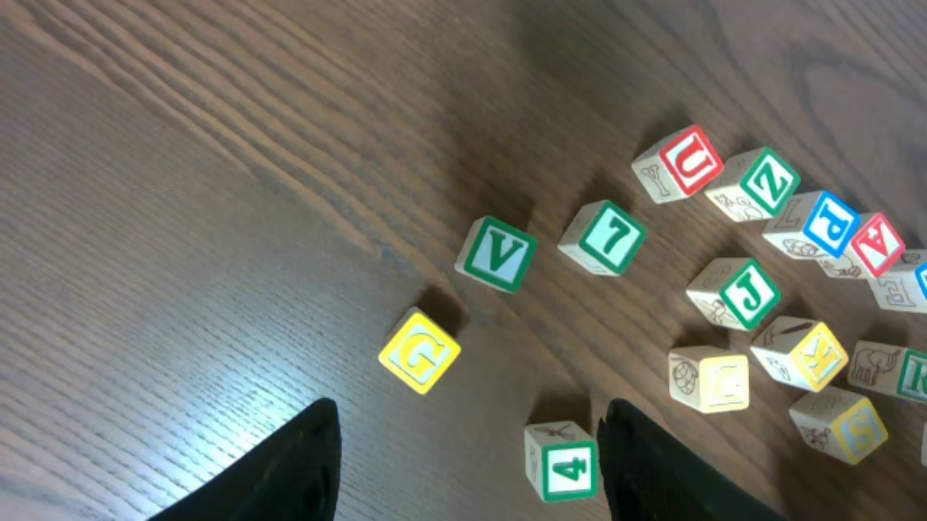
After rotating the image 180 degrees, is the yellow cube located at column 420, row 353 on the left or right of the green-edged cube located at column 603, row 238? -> Right
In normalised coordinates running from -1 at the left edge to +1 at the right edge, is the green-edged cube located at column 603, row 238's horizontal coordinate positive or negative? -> Positive
